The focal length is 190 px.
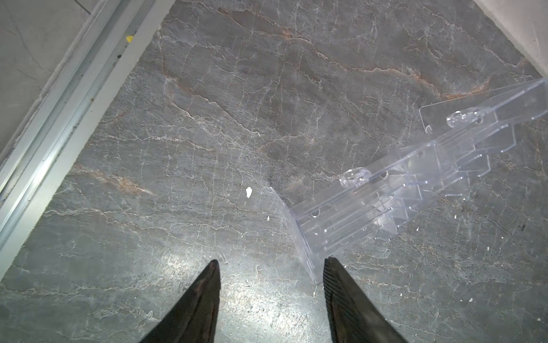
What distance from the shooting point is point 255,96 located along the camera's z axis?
19.7 centimetres

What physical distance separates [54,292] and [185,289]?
4.46 inches

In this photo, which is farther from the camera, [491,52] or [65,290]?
[491,52]

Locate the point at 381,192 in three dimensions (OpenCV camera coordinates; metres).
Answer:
(0.127, 0.033, 0.227)

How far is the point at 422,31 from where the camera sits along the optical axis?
225mm

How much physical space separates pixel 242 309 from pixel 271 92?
0.218 m

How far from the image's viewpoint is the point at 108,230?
18.1 cm

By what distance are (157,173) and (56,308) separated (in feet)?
0.480

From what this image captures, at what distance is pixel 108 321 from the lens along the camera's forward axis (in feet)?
0.608

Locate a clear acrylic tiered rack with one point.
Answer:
[385, 193]

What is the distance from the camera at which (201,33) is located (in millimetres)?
185

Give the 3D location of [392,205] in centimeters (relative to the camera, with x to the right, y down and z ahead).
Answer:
(14.2, 4.8, 23.0)

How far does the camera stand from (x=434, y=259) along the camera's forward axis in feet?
0.806

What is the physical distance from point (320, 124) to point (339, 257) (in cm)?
14.5

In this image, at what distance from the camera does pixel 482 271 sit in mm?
260

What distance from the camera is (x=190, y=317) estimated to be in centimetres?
6.3

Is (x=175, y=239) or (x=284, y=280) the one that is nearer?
(x=175, y=239)
